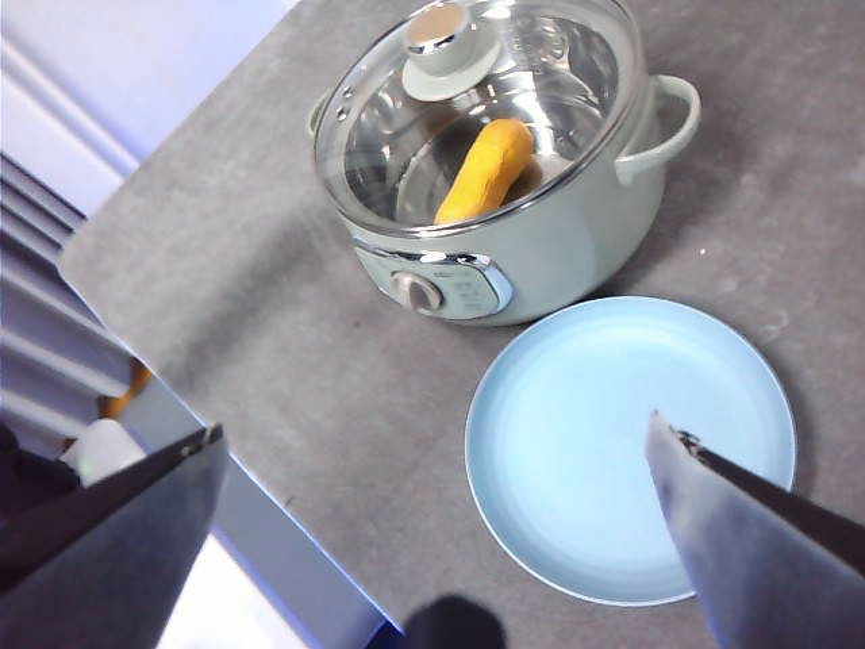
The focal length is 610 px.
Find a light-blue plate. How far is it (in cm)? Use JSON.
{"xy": [562, 490], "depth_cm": 40.0}
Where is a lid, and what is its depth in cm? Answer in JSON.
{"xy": [554, 66], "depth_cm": 47.9}
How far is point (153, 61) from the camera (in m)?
1.387
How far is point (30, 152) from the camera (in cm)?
134.0
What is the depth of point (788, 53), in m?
0.515
